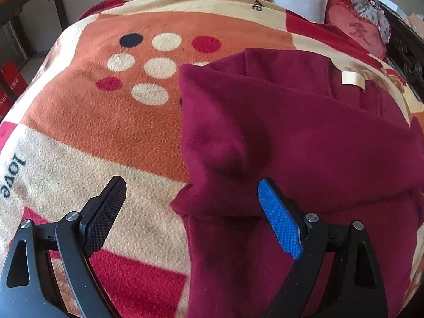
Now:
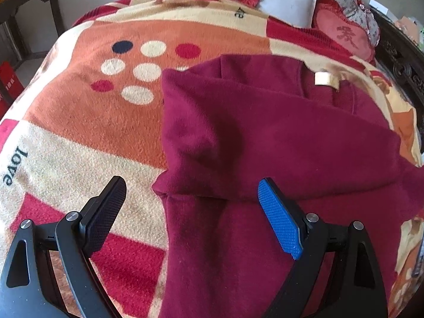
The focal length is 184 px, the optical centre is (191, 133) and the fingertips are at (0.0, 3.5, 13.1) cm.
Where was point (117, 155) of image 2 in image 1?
[128, 166]
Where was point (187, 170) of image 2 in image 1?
[210, 183]
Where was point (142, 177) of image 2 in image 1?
[158, 191]
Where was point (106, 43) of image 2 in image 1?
[113, 37]
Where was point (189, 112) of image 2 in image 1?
[214, 116]
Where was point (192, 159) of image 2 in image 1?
[217, 170]
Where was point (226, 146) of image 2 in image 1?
[253, 153]
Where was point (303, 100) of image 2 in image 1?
[333, 101]
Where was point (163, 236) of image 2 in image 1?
[184, 260]
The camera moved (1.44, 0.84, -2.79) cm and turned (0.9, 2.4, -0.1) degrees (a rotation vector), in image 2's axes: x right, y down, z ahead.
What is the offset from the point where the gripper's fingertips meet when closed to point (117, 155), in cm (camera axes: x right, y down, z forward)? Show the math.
Same point in image 1: (128, 166)
Lens distortion: small
Without the rotation = (128, 166) rotated by (-0.9, -2.4, 0.1) degrees = (119, 169)
Parallax in y = 169 - 155 = 14 px
Pixels from centre = 169 - 133 = 36 px
Depth = (focal length * move down - pixels from centre * move ahead) / parallax = (184 * 0.84 - 36 * (-2.79)) / 14 = (154.56 - (-100.44)) / 14 = 255 / 14 = 18.2 cm
Right of the camera ~ -7.8 cm
Down from the camera ~ 2.4 cm
Offset = (right, down, depth) - fingertips = (-7.8, 2.4, 18.2) - (0.0, 3.5, 13.1) = (-7.8, -1.1, 5.1) cm
Between the fingers? no
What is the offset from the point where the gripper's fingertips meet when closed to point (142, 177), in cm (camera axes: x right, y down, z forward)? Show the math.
Same point in image 1: (158, 191)
Lens distortion: small
Without the rotation = (158, 191) rotated by (-0.9, -2.4, 0.1) degrees = (150, 195)
Parallax in y = 195 - 177 = 18 px
Pixels from centre = 195 - 133 = 62 px
Depth = (focal length * move down - pixels from centre * move ahead) / parallax = (184 * 0.84 - 62 * (-2.79)) / 18 = (154.56 - (-172.98)) / 18 = 327.54 / 18 = 18.2 cm
Right of the camera ~ -5.1 cm
Down from the camera ~ 4.5 cm
Offset = (right, down, depth) - fingertips = (-5.1, 4.5, 18.2) - (0.0, 3.5, 13.1) = (-5.1, 1.0, 5.1) cm
Between the fingers? no
